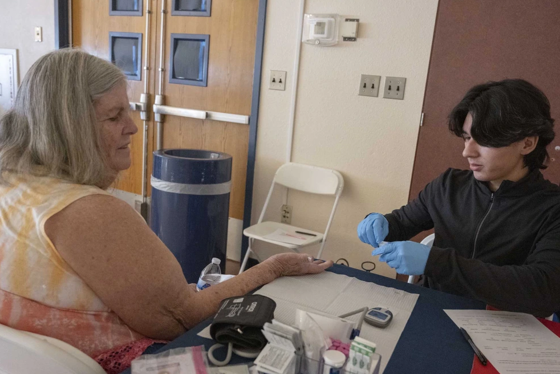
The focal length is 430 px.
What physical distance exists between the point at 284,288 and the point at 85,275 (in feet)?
1.58

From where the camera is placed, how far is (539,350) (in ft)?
3.10

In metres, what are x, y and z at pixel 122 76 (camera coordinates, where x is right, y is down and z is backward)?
(-0.40, -0.28, -1.12)

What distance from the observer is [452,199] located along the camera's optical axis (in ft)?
5.06

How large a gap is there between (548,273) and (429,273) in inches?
12.0

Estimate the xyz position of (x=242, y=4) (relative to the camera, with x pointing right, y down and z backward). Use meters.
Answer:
(-0.26, -1.24, -2.94)

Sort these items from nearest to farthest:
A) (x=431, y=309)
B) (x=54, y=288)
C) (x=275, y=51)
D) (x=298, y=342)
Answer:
(x=298, y=342) → (x=54, y=288) → (x=431, y=309) → (x=275, y=51)

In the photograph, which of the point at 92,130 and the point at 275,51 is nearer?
the point at 92,130

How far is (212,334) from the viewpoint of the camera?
2.78 feet

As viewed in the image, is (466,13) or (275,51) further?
(275,51)

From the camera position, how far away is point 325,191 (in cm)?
270

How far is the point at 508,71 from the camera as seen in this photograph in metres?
2.16

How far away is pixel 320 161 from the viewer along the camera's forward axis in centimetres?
279

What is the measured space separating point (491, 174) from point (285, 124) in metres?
1.69

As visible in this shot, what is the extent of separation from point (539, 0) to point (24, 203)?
7.62 feet

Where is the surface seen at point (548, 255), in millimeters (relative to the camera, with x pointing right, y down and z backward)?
(741, 188, -1153)

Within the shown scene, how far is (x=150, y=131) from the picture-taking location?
11.6 ft

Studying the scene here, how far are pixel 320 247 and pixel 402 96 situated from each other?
109 centimetres

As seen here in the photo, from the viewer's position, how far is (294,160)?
2891 mm

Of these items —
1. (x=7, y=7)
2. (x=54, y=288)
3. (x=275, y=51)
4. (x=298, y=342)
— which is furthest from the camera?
(x=7, y=7)

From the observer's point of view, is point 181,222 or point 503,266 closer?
point 503,266

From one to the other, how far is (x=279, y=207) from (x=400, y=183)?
0.88m

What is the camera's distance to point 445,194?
156 centimetres
